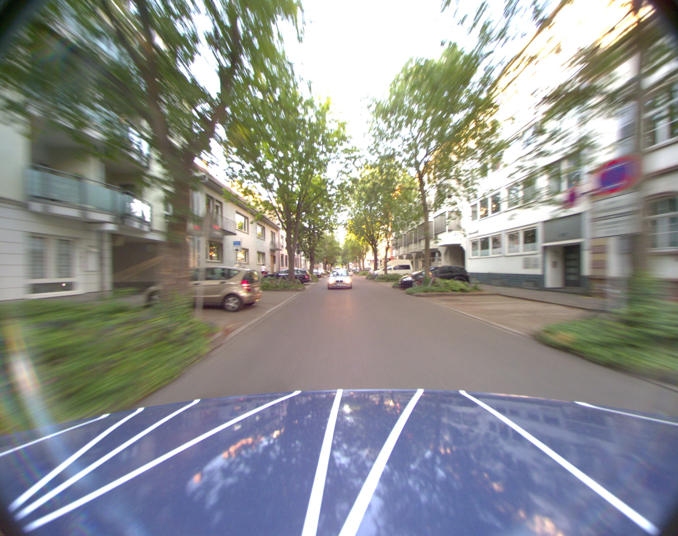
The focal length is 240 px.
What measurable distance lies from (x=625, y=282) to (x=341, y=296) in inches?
429

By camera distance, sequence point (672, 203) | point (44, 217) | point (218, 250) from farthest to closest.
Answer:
point (218, 250) > point (672, 203) > point (44, 217)

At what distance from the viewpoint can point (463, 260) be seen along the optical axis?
933 inches

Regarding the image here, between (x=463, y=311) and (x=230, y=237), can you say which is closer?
(x=463, y=311)

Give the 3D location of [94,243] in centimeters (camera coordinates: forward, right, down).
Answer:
(889, -919, -102)

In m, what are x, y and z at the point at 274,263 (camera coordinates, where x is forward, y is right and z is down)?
(34.95, -9.70, -1.01)

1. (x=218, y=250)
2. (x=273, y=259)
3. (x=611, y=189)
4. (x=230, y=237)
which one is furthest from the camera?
(x=273, y=259)

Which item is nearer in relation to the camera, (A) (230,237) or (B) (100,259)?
(B) (100,259)

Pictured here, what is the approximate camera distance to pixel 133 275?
47.6 feet

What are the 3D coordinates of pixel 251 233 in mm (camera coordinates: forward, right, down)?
(25110, -9348, -3873)

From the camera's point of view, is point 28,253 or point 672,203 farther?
point 672,203

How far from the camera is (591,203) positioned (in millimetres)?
4099

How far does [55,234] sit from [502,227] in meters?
21.4

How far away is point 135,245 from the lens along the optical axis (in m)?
14.5

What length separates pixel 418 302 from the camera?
1136 cm

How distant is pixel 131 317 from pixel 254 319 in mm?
3602

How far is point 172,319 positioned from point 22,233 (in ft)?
23.0

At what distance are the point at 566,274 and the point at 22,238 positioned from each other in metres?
21.6

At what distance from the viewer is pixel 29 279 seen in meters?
7.24

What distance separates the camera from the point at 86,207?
8.01 meters

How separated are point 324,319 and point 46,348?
5661 mm

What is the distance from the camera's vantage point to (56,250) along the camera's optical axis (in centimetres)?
794

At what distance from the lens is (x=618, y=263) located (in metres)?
3.83
